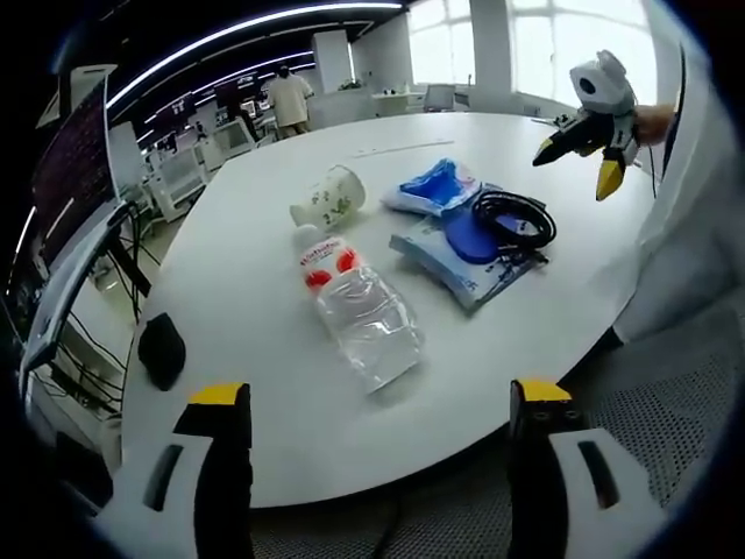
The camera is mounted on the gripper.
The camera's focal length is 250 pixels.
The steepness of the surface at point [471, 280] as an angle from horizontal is 16°.
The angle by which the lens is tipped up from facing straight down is 45°.
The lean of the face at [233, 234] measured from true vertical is 90°.
